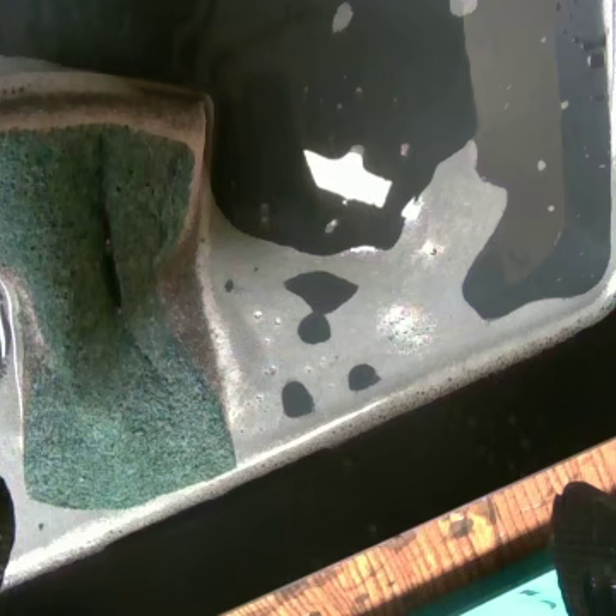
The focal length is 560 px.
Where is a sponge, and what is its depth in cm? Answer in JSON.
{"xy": [59, 159], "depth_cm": 9.2}
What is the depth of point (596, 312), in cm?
17.9
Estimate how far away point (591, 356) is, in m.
0.175
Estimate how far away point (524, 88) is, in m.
0.135
